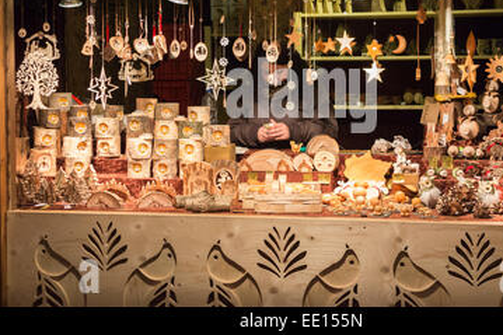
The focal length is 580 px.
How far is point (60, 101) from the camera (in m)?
4.281
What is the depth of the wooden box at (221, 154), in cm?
399.0
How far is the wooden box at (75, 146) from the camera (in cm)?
412.1
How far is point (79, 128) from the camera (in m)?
4.148
